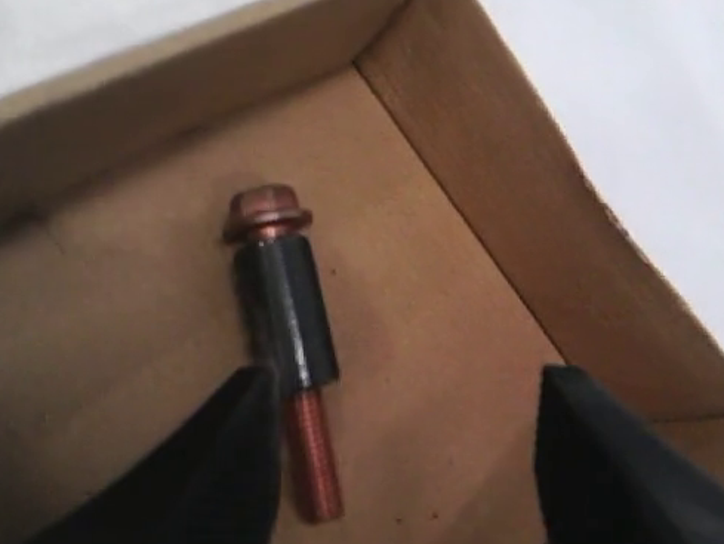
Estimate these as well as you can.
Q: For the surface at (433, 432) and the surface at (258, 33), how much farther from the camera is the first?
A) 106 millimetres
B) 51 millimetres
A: B
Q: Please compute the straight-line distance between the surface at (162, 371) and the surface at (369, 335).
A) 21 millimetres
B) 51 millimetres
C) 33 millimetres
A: B
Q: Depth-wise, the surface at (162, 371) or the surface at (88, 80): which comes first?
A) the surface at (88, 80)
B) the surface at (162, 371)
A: A
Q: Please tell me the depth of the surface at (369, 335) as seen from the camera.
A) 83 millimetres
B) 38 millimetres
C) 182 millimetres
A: C
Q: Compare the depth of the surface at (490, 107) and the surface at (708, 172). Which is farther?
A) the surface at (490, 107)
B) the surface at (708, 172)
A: B
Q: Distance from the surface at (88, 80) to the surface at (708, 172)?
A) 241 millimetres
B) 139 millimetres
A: A
